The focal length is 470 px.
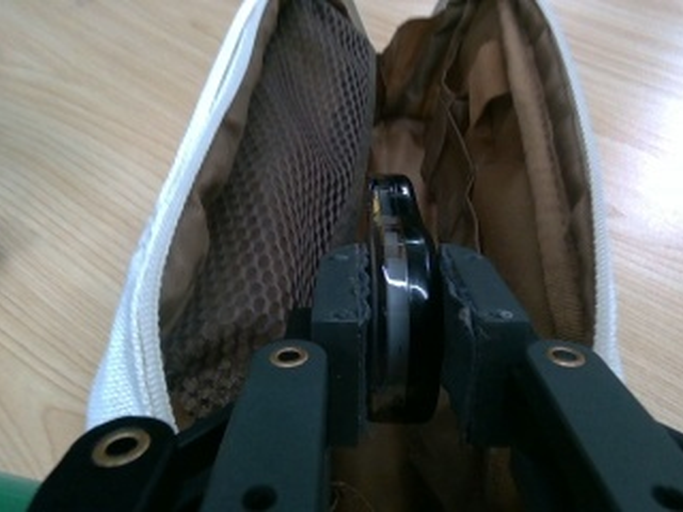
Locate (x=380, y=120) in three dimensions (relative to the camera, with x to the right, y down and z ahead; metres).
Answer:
(0.022, -0.074, 0.251)

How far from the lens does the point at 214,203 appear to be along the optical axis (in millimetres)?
121

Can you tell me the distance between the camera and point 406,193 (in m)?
0.12

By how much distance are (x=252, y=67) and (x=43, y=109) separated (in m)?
0.23

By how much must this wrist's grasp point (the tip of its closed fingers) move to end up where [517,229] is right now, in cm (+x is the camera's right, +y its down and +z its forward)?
(3.4, -1.4, 1.1)

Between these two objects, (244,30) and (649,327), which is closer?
(244,30)

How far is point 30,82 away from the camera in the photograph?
305mm

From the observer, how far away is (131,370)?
0.235 feet

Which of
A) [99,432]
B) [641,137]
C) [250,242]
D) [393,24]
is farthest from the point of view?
[393,24]

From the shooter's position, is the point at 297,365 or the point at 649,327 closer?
the point at 297,365

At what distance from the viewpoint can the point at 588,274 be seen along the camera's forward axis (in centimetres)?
9.8

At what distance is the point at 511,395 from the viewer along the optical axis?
0.07 meters

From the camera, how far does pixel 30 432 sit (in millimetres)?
181

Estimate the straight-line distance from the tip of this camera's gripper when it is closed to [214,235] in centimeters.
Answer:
4.7

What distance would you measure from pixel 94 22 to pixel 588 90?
13.44 inches

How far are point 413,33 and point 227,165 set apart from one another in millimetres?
150

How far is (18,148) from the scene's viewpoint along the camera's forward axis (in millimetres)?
271

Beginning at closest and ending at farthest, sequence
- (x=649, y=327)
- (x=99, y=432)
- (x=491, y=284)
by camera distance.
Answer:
(x=99, y=432), (x=491, y=284), (x=649, y=327)

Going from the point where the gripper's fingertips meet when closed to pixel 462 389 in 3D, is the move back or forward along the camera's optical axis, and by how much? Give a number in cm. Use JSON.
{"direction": "back", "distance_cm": 3.2}

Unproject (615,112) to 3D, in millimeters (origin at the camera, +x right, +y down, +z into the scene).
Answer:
(161, -85, 264)

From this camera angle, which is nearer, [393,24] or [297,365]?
[297,365]

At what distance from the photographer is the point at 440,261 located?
0.317ft

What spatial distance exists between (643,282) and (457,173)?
10.4cm

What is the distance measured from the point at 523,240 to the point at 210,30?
29.7 centimetres

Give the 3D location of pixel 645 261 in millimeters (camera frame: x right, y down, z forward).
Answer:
(141, 2, 207)

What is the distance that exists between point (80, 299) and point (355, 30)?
0.17 m

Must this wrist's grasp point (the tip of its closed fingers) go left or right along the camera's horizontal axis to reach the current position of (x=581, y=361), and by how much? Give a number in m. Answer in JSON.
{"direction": "right", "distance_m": 0.022}
